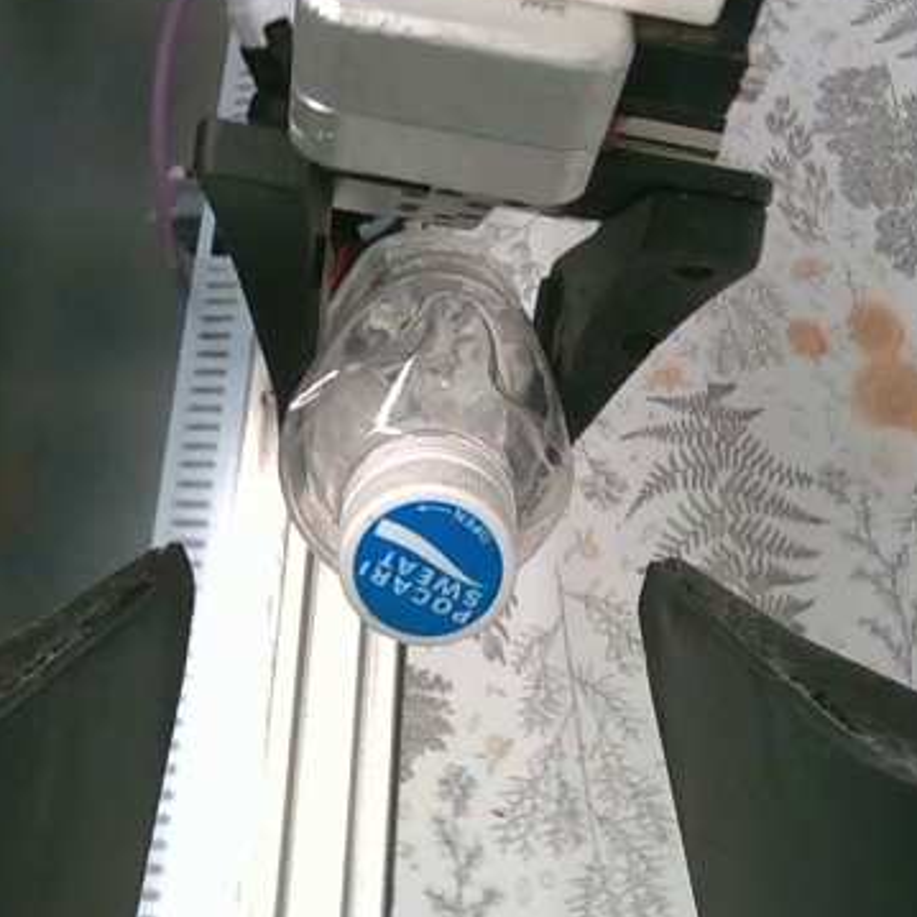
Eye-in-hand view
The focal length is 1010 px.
### The white cap — how wide is it in reality?
(A) 0.20 m (B) 0.03 m (C) 0.10 m (D) 0.05 m
B

### What's the z-distance of the white cap from the camera?
(A) 0.08 m (B) 0.16 m
B

